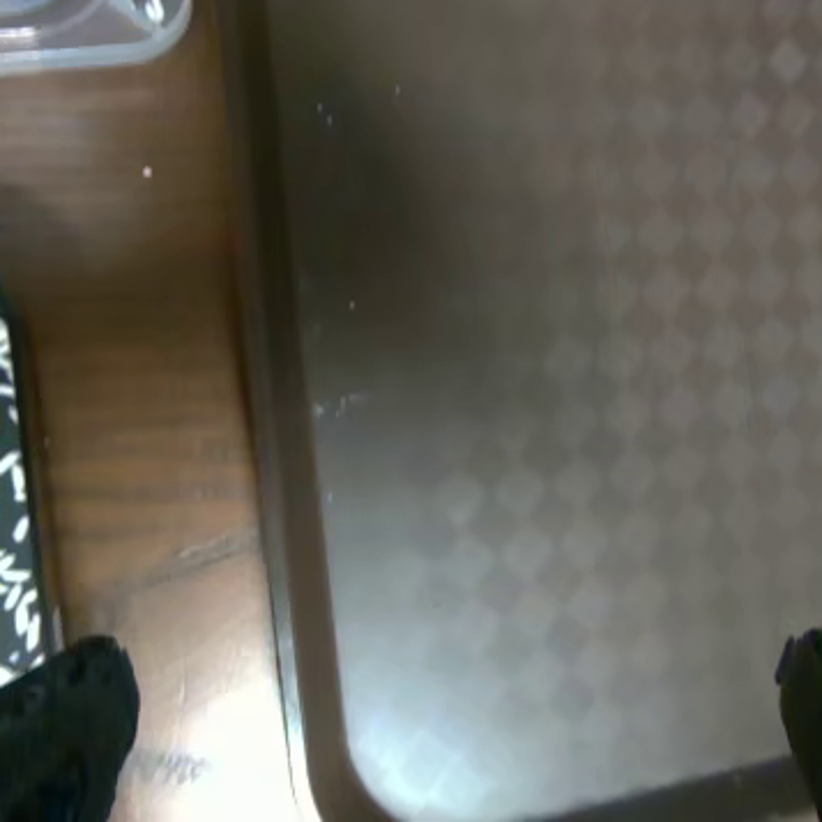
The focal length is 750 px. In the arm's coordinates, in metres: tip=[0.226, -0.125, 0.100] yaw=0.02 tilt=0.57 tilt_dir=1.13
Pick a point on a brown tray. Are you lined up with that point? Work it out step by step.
Brown tray: pixel (689, 268)
Spot straight below the gripper: (337, 553)
Gap right in the image: about 0.105 m
Gap up in the image: about 0.083 m
Image right, in the arm's axes = (cos(yaw), sin(yaw)) = (cos(0.02), sin(0.02)) = (1.000, 0.020)
Image up, in the arm's axes = (-sin(yaw), cos(yaw)) = (-0.020, 1.000)
Move = gap right * image right + gap up * image up = 0.105 * (1.000, 0.020) + 0.083 * (-0.020, 1.000) = (0.103, 0.085) m
New position = tip + move = (0.226, -0.125) + (0.103, 0.085) = (0.329, -0.040) m
Length of the move = sqrt(0.103^2 + 0.085^2) = 0.134 m
Lined up (within 0.02 m)? 0.134 >= 0.02, so no
